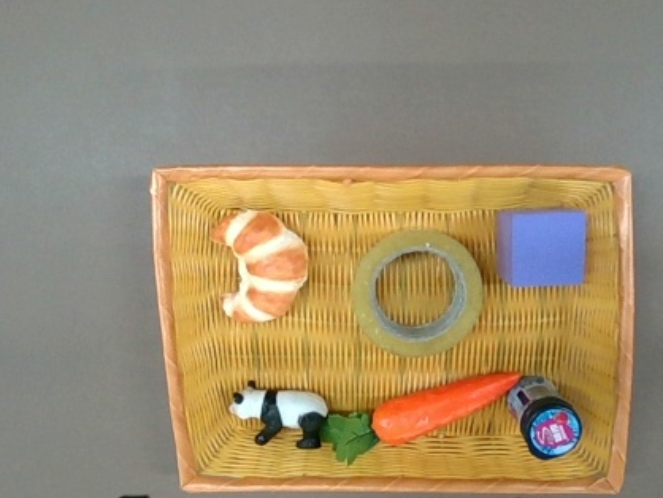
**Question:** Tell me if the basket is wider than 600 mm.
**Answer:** no

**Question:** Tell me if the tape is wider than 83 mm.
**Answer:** yes

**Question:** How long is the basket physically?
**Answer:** about 395 mm

